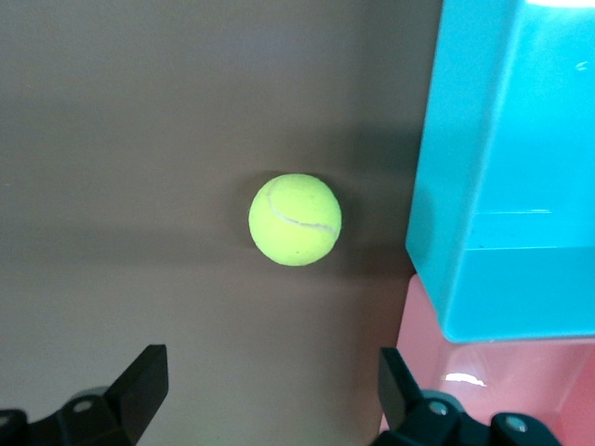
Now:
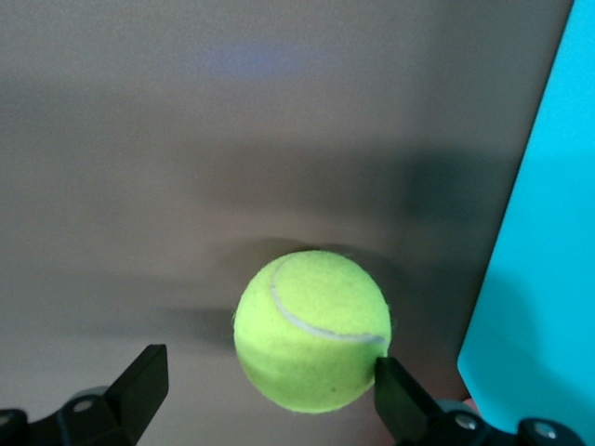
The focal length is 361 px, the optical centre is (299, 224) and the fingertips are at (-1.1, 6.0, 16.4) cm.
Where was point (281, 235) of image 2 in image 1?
[274, 169]
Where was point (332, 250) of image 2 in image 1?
[308, 174]
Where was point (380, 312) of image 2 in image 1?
[331, 214]
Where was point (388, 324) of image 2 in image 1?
[338, 221]
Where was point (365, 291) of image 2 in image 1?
[322, 201]
